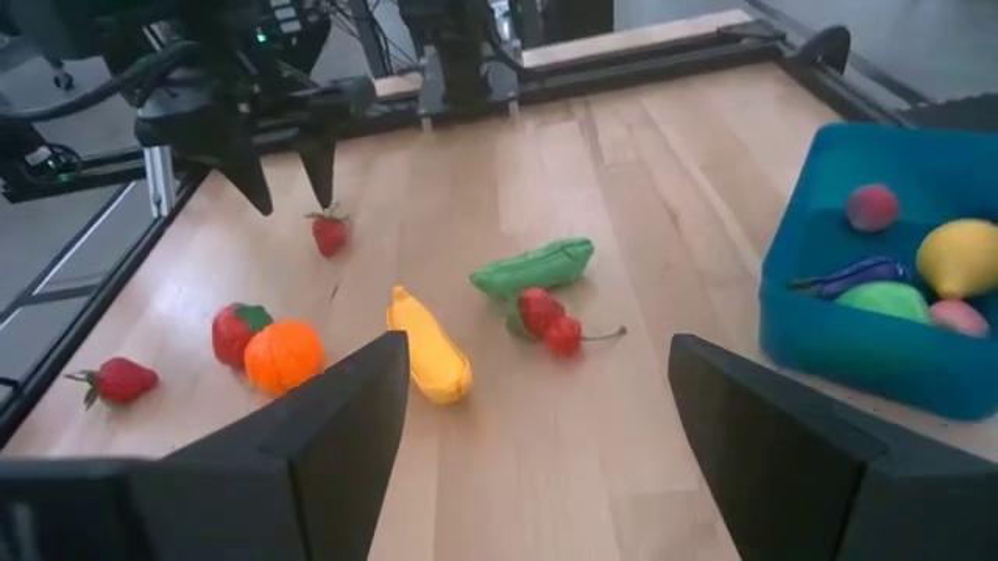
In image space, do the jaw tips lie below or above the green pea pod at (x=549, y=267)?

Below.

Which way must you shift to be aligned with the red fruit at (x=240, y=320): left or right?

Left.

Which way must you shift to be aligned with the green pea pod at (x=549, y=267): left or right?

Right.

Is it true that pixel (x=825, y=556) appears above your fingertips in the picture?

No.

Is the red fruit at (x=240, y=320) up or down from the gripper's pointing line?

Down.

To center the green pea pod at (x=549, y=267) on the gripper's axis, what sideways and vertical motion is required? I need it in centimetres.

Right 2.6 centimetres, down 6.8 centimetres.

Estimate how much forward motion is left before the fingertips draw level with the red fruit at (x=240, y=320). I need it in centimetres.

Approximately 23.9 centimetres.

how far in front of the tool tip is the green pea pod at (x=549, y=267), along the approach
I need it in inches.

Approximately 10.1 inches.

